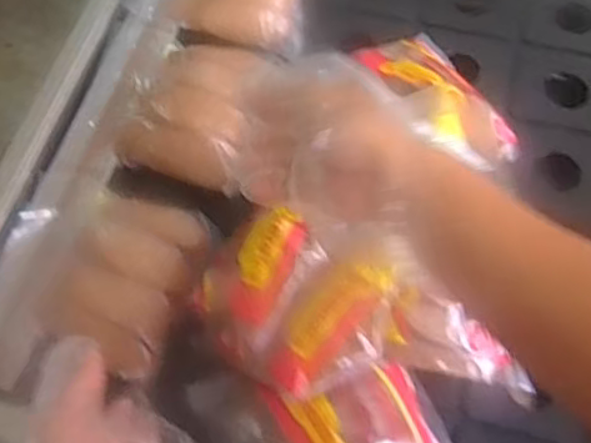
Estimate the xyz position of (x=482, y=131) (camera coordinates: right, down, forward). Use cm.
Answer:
(14.3, -6.9, 57.5)

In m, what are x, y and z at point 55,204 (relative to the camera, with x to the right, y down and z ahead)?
(-0.195, -0.014, 0.588)

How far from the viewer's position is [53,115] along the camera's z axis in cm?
61.3

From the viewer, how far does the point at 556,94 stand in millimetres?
677

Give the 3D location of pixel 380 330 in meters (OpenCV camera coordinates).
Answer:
(0.057, 0.073, 0.515)

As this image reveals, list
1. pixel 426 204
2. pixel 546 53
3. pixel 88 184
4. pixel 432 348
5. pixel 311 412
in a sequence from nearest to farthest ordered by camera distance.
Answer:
pixel 426 204 < pixel 311 412 < pixel 432 348 < pixel 88 184 < pixel 546 53

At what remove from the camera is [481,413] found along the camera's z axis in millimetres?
546

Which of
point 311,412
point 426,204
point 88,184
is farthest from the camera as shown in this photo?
point 88,184

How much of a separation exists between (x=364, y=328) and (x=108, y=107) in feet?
0.980

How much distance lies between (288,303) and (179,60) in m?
0.265

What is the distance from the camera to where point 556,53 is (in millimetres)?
695

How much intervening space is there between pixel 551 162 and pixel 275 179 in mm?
285

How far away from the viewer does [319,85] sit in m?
0.408

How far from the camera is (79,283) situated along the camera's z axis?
20.80 inches

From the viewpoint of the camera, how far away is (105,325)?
0.528 meters

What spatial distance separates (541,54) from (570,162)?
0.117 metres

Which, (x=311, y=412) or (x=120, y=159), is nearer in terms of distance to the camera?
(x=311, y=412)

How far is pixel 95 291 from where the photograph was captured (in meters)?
0.531

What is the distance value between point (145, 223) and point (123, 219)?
0.018 meters

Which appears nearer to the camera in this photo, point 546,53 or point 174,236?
point 174,236

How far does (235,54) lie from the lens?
2.129 ft

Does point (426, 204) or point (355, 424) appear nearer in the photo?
point (426, 204)

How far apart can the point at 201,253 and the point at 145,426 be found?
14.3 centimetres
